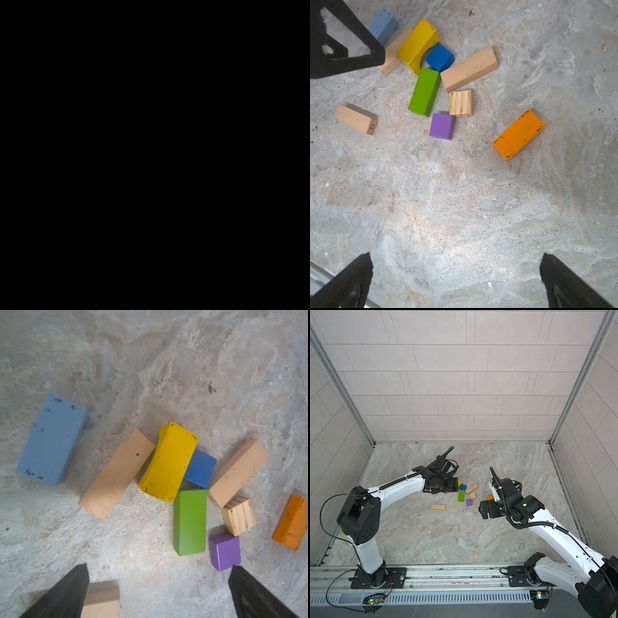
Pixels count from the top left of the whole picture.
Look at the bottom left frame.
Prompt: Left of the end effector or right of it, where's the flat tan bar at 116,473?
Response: Left.

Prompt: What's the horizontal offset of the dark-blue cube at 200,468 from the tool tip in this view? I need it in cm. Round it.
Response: 4 cm to the right.

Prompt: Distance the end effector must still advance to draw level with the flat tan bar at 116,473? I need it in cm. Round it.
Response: Approx. 7 cm.

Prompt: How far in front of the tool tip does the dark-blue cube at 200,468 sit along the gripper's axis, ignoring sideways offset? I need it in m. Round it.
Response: Approx. 0.09 m.

